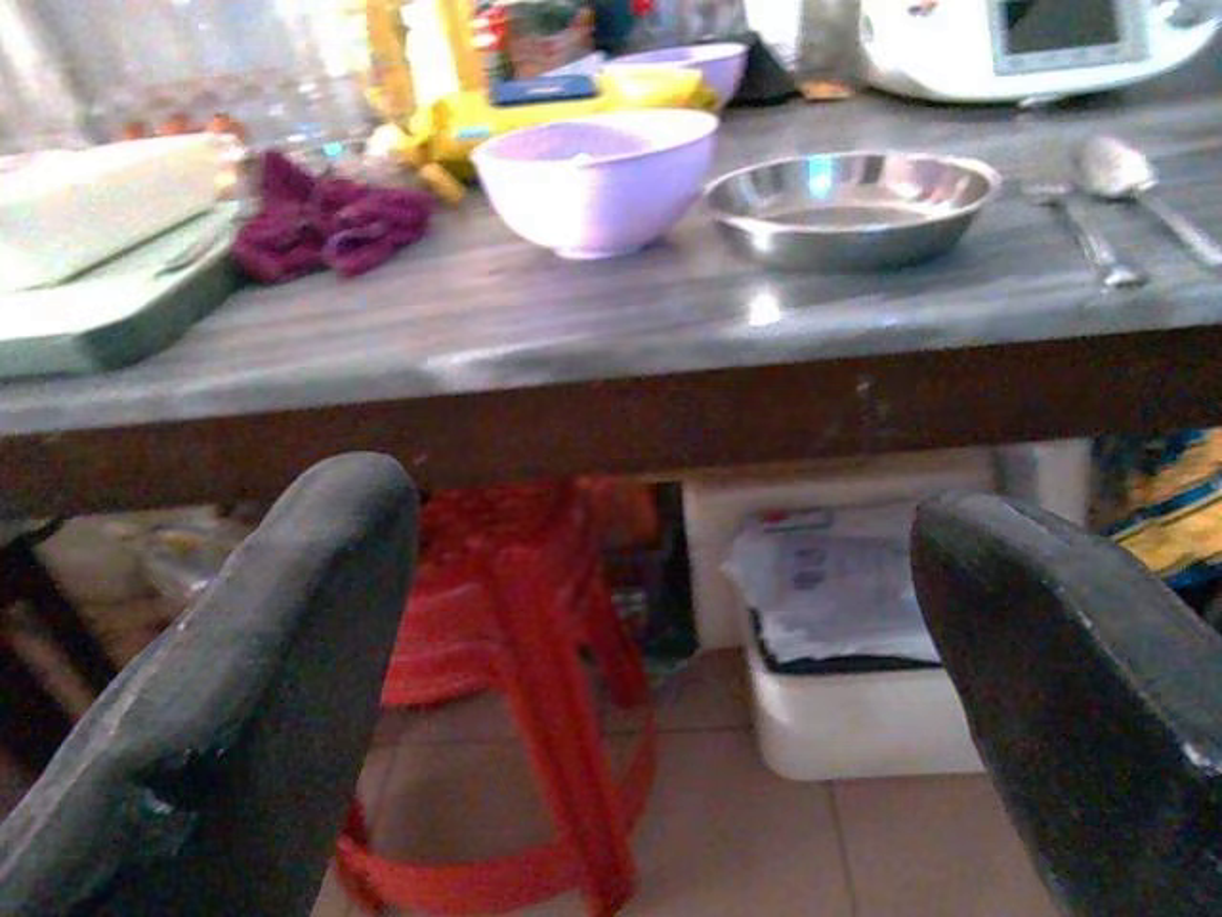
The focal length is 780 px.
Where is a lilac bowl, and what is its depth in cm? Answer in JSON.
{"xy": [596, 186], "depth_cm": 41.6}
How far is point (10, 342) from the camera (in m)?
0.418
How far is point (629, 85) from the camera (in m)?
0.667
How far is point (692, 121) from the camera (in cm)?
47.5
